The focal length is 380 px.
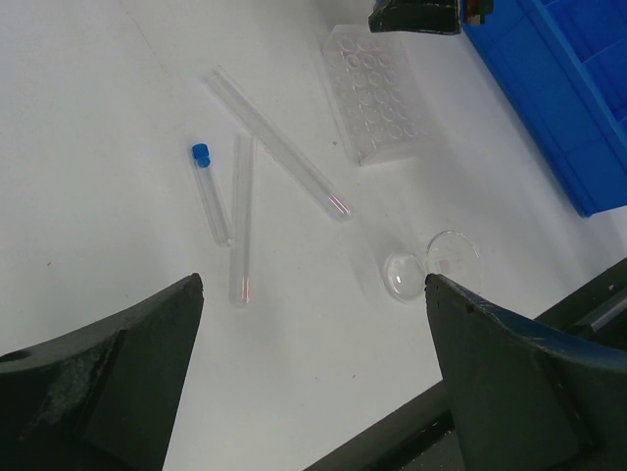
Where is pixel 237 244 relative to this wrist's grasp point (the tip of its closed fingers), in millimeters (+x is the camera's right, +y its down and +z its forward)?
(-63, -13, 166)

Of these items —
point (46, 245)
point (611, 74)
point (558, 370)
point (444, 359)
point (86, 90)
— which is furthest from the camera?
point (611, 74)

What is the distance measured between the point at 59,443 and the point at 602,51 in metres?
0.69

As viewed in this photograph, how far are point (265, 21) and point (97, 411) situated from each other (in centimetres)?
38.8

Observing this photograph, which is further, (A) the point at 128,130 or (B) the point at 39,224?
(A) the point at 128,130

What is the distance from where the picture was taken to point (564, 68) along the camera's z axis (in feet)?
1.36

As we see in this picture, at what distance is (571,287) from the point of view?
1.466 feet

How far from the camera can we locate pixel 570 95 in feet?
1.39

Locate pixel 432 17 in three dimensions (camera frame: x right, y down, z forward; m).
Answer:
(0.096, -0.183, 0.313)

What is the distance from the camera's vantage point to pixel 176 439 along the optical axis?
26.9 centimetres

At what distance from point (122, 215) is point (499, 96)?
0.45m

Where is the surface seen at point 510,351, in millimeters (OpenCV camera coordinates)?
(41, 24, 81)

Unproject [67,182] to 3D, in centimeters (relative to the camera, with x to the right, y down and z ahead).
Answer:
(-18.4, -4.2, 28.0)

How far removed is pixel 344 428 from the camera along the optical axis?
0.31 m

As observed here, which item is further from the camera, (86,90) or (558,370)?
(86,90)

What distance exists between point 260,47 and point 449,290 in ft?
1.09

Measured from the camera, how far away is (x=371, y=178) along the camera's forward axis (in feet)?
1.24

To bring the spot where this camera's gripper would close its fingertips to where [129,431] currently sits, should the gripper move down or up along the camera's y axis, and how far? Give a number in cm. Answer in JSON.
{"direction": "down", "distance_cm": 3.0}

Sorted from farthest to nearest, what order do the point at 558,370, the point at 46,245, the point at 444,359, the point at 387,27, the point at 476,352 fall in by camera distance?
the point at 387,27 > the point at 46,245 > the point at 444,359 > the point at 476,352 > the point at 558,370

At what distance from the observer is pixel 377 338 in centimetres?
34.3

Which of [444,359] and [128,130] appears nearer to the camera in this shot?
[444,359]

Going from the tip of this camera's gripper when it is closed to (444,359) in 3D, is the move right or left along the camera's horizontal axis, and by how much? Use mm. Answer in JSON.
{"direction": "right", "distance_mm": 44}

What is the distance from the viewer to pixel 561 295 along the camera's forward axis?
0.44 metres

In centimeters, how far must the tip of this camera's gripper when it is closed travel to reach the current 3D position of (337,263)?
19.6

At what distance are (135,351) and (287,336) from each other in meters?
0.22

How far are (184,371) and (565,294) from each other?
45.6 centimetres

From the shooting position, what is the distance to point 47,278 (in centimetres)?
26.2
